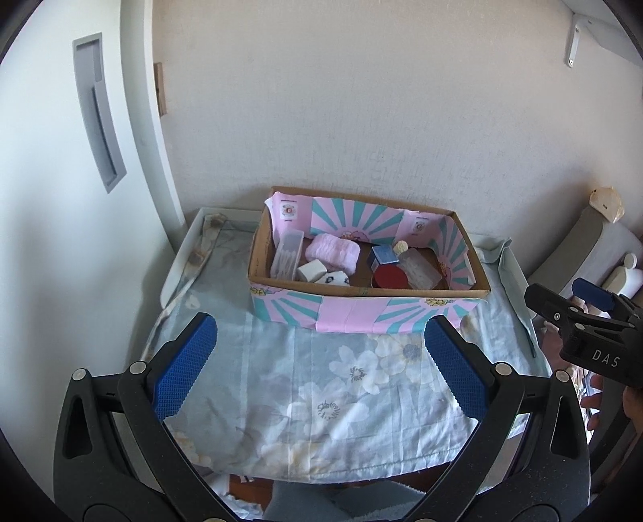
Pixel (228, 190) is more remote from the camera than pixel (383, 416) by 9.3 cm.
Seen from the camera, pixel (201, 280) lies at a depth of 38.3 cm.
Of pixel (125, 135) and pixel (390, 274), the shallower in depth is pixel (125, 135).
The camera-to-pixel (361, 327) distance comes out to 35.3 cm.
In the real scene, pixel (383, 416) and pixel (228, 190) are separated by 43.1 cm, point to point.
